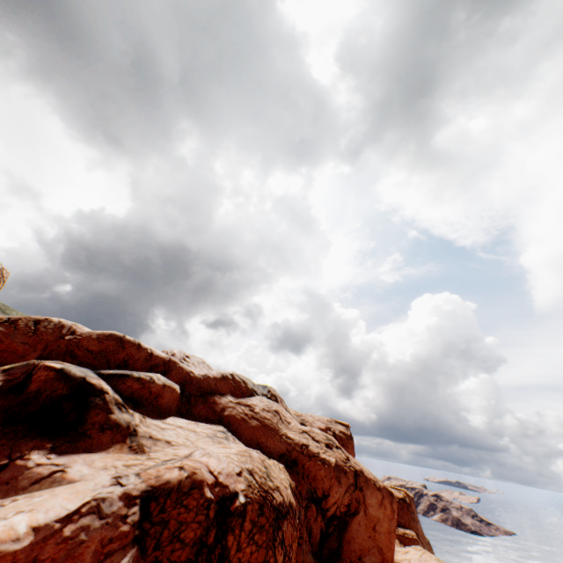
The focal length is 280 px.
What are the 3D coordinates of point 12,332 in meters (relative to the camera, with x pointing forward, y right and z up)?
(24.27, -23.17, -4.36)

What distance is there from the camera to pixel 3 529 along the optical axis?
33.5 ft

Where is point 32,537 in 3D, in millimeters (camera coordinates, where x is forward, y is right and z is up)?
(10164, -9005, -9227)

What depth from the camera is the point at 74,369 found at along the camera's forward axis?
67.6 feet

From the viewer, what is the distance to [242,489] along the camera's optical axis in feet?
51.9

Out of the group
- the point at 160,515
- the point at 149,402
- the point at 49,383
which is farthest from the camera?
the point at 149,402

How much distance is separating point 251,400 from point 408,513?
3649 cm

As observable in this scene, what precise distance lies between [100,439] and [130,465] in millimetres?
3246

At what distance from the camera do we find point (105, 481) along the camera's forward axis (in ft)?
46.2

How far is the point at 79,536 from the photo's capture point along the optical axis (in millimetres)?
10961

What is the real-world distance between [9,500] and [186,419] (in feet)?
43.7

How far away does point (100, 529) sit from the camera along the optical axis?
11.6 metres

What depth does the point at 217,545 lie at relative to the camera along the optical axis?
44.8 feet

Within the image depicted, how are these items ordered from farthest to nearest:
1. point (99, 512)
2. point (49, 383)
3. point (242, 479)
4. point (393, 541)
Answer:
1. point (393, 541)
2. point (49, 383)
3. point (242, 479)
4. point (99, 512)

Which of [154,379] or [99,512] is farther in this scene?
[154,379]

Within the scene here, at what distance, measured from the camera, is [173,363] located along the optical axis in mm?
29125

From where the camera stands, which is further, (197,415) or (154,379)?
(197,415)

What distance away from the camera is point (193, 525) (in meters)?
13.1

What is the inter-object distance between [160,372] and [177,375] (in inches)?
65.5

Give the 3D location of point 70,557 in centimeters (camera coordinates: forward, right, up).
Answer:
(1057, -791, -1036)

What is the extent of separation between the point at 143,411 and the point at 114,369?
20.6ft

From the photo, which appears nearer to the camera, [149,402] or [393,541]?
[149,402]

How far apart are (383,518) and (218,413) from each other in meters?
20.8
